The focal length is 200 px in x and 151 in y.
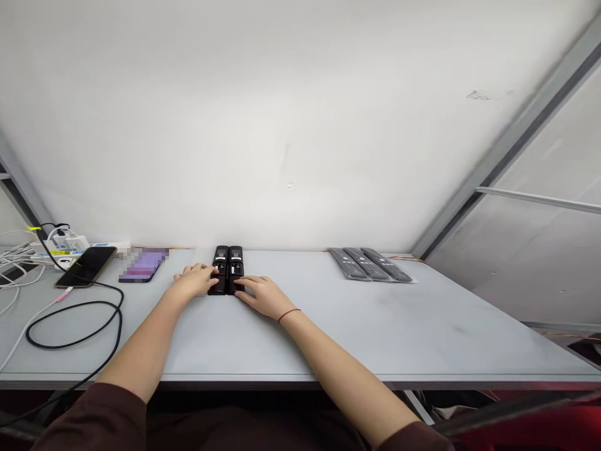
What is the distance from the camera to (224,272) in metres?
0.468

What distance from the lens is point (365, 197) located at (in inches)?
23.87

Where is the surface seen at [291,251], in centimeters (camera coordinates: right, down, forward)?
(-3.3, 11.3, 67.3)

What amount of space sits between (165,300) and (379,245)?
0.671m

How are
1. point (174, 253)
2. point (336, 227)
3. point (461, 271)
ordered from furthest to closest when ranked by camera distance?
point (461, 271) → point (336, 227) → point (174, 253)

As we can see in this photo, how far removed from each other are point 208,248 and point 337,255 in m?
0.388

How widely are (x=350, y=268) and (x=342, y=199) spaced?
9.63 inches

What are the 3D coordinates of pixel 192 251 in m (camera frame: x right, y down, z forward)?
(-0.318, 0.106, 0.533)

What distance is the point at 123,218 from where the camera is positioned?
17.52 inches

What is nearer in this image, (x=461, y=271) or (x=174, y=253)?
(x=174, y=253)

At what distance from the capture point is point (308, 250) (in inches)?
27.15

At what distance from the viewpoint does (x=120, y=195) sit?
41.5cm

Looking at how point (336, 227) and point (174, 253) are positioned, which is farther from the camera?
point (336, 227)

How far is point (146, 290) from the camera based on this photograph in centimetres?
36.4

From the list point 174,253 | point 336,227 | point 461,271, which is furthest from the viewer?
point 461,271

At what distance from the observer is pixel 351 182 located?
56.1 centimetres

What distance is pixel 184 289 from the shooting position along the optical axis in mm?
305

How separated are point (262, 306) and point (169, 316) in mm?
164

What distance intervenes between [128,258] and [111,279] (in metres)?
0.091

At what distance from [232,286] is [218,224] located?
0.757 feet

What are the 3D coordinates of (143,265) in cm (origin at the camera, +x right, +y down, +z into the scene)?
(-39.9, 14.0, 41.8)

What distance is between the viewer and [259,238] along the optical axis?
1.988ft
